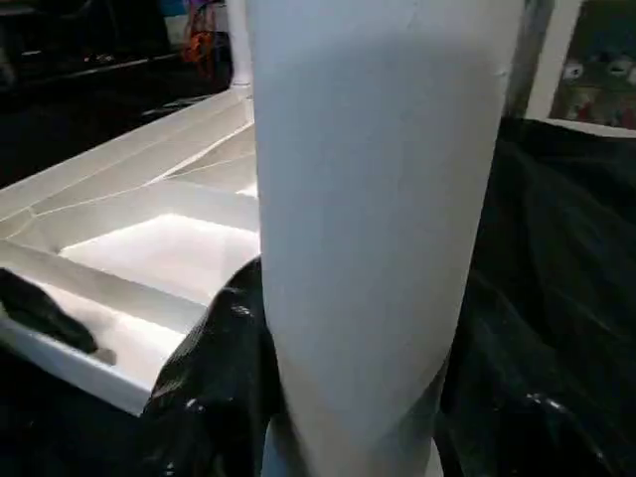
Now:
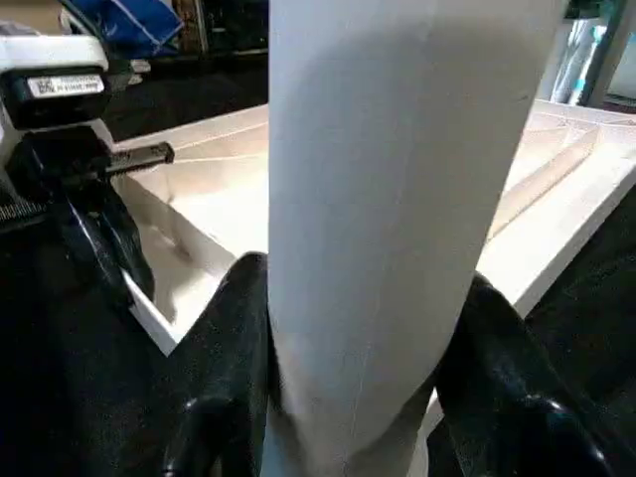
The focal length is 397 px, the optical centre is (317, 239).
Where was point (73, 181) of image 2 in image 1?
out of view
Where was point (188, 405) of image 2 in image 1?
on the gripper
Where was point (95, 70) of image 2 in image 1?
out of view
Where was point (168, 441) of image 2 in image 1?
on the gripper
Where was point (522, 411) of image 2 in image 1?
on the gripper
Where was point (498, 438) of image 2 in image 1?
on the gripper
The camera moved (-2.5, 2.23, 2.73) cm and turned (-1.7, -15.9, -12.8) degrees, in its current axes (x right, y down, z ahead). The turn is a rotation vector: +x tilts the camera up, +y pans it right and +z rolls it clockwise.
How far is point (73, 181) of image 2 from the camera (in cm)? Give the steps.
Same point in image 1: out of view, so can't triangulate
Estimated depth: about 20.7 cm
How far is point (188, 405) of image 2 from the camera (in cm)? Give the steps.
Same point in image 1: it moves with the camera, so can't triangulate
Estimated depth: about 5.0 cm
